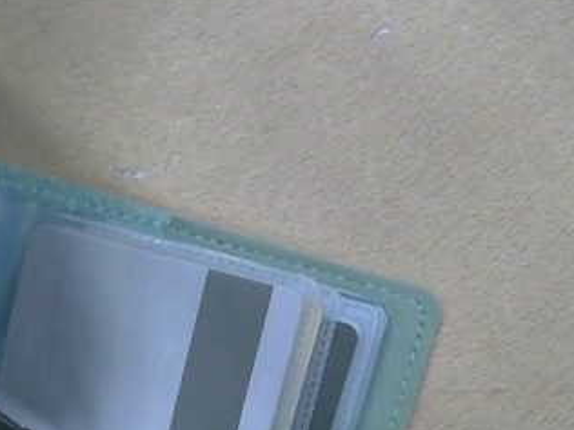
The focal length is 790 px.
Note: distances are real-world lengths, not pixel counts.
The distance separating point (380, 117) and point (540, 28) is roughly 4 cm.
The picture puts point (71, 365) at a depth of 16 cm.
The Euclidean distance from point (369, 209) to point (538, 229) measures 4 cm.
